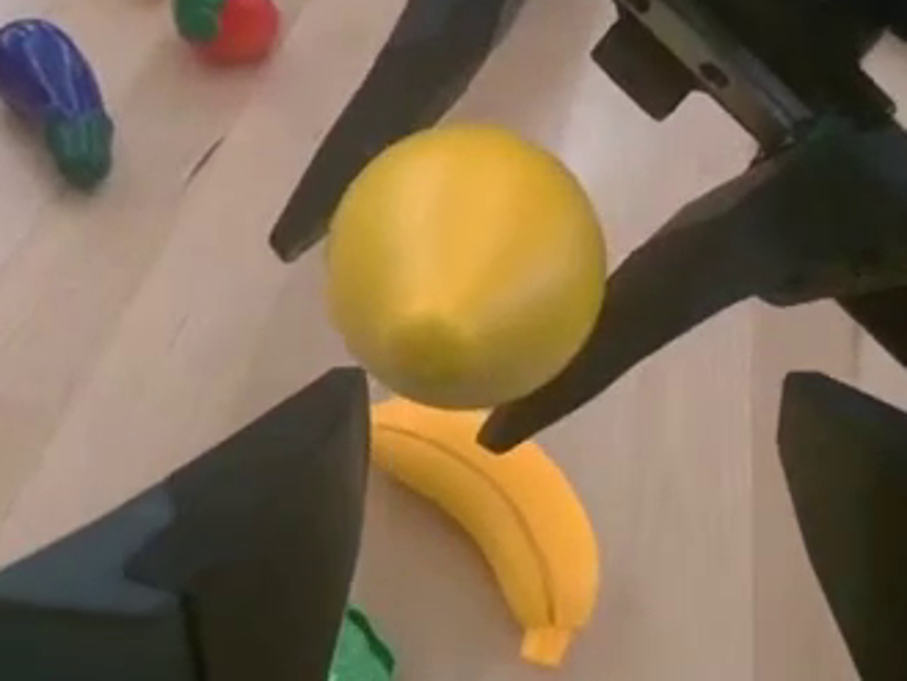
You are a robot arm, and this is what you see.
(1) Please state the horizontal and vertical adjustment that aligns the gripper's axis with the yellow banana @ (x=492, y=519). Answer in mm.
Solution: left 5, down 111
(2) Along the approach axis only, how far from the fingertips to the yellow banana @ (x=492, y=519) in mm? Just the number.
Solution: 134
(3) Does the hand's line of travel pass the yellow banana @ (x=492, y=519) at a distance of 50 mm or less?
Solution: nope
